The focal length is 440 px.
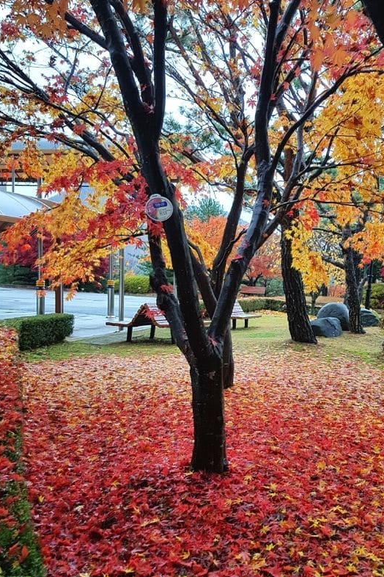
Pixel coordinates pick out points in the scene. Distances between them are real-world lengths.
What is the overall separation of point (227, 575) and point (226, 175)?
4.97m

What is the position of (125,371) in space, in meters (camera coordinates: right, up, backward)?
(-1.08, -1.34, -7.10)

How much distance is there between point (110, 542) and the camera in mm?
2514

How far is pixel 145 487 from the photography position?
3100 mm

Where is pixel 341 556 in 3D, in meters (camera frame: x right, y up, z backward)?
(0.83, -1.48, -2.35)

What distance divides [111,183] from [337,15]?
2842mm

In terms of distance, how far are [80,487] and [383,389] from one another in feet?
14.8

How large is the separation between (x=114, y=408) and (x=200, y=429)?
7.40ft

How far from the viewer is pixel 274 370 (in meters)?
7.00

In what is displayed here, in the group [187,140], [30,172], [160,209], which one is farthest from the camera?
[187,140]

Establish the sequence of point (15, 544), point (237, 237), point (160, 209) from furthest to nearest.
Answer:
point (237, 237), point (160, 209), point (15, 544)

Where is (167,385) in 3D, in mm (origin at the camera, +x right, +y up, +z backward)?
(-351, -1380, -6219)

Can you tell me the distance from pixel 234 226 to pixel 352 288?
7810 millimetres

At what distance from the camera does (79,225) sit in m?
5.16

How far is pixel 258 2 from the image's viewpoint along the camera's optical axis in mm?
3692

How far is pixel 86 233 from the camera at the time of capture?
154 inches

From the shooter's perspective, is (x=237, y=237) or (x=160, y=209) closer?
(x=160, y=209)

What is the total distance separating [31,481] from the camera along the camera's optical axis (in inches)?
130

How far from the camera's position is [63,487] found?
3.23 meters

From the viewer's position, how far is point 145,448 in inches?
154

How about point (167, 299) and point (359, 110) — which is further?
point (359, 110)

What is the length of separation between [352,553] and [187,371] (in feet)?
15.8

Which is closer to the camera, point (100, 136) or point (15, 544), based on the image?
point (15, 544)
